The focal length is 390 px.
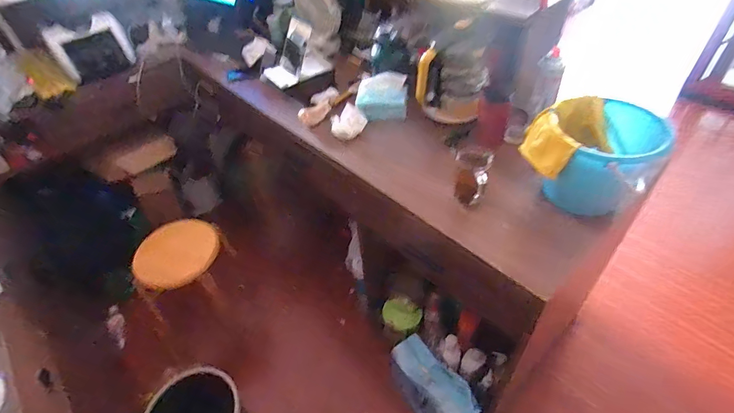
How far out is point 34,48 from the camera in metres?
1.61

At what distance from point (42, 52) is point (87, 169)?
0.52m

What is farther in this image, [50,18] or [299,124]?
[50,18]

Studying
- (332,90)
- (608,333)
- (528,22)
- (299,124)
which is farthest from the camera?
(608,333)

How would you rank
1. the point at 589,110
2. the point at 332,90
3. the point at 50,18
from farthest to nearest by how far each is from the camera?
the point at 50,18 > the point at 332,90 > the point at 589,110

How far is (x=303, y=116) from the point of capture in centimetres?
113.7

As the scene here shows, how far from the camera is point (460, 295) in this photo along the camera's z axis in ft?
4.20

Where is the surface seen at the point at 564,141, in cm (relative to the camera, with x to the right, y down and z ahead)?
(37.5, -12.4, 74.7)

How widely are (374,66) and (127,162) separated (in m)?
1.21

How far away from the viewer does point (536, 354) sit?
4.718ft

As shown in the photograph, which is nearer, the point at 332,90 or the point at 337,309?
the point at 332,90

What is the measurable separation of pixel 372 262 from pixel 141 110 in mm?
1203

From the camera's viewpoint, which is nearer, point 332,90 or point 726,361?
point 332,90

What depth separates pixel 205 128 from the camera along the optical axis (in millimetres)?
1865

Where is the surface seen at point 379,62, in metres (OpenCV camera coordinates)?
(0.038, -0.443, 1.210)

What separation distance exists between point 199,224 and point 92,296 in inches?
29.40

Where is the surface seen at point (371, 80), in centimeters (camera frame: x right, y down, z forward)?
(1.3, -37.2, 116.1)

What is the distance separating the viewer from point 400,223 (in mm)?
1477

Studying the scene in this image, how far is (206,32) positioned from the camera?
174.1cm

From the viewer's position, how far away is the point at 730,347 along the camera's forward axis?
1.72m

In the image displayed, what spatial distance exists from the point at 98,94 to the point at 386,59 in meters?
1.23

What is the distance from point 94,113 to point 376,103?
127.2cm

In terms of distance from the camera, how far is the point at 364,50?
1515mm
